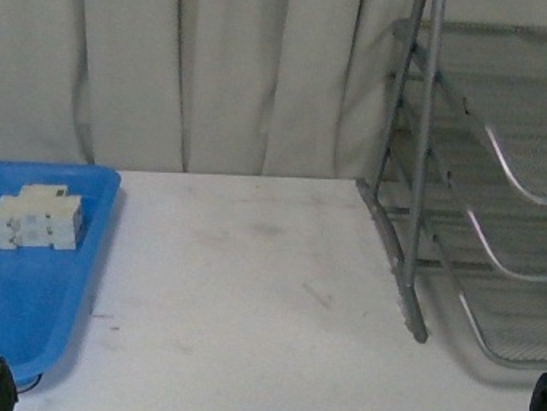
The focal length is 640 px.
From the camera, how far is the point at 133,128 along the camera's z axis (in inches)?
28.10

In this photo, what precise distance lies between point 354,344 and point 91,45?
398 millimetres

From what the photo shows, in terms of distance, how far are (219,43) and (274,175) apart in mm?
172

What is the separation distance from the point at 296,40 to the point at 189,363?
350 mm

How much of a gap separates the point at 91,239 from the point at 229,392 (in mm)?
209

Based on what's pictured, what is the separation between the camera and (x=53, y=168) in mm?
679

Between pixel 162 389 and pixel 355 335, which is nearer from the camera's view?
pixel 162 389

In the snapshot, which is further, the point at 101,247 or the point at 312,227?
the point at 312,227

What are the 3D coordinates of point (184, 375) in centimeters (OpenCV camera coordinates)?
(-6.5, 12.5, 46.2)

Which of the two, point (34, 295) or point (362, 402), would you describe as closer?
point (362, 402)

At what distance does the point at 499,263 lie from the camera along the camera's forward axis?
0.45 metres

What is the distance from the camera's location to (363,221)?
686 mm

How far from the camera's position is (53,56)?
2.147ft

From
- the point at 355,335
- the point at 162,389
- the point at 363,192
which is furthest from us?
the point at 363,192

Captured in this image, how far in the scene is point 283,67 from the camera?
67.5 cm

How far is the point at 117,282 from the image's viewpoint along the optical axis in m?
0.55

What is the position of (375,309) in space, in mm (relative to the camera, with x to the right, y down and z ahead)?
(85, 89, 552)

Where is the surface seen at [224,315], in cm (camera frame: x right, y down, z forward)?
(-4.1, 9.2, 52.7)

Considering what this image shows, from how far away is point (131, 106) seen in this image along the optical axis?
0.70 metres

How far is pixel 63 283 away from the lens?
54.0cm

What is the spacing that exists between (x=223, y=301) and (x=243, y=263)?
6.1cm

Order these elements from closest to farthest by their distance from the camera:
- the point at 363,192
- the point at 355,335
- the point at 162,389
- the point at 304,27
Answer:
the point at 162,389 < the point at 355,335 < the point at 304,27 < the point at 363,192

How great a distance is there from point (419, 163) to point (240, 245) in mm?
190
